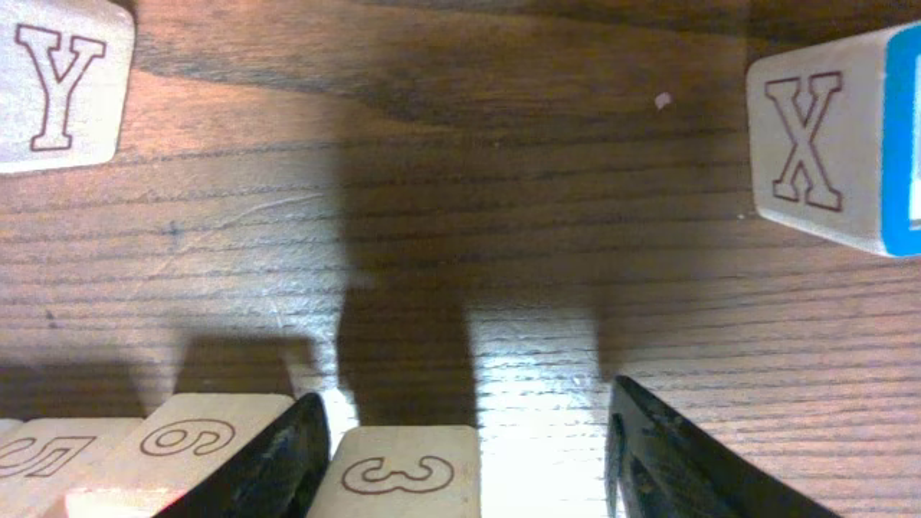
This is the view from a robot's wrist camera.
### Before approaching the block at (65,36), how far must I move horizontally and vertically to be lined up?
Needs 6.2 cm to the left and 7.2 cm up to point at the block at (65,36).

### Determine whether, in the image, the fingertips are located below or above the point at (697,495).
In the image, the fingertips are above the point at (697,495).

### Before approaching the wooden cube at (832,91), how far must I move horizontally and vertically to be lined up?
Needs 5.4 cm to the right and 6.5 cm up to point at the wooden cube at (832,91).

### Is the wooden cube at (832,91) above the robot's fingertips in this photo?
Yes.

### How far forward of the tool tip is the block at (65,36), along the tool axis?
Approx. 1.0 cm.

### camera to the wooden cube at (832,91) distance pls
I'd estimate 6.6 cm.

